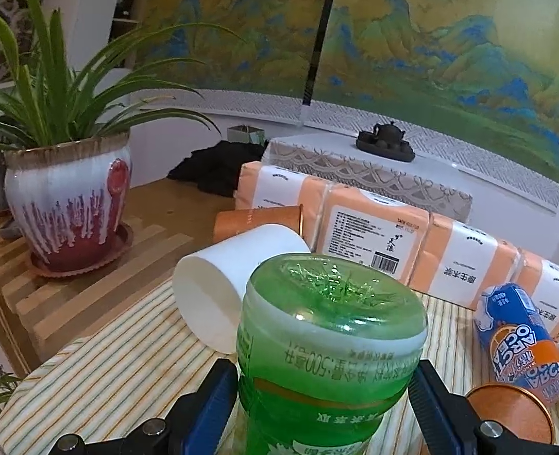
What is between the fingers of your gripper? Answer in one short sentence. A green translucent plastic container is between my gripper's fingers.
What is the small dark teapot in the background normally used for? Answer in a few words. Brewing and pouring tea
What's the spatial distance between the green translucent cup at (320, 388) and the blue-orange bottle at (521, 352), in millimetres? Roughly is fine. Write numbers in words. Two hundred four millimetres.
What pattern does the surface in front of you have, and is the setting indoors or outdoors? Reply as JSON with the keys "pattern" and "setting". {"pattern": "striped", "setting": "indoors"}
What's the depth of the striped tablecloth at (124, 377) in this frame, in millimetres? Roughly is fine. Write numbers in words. One hundred eighty-five millimetres.
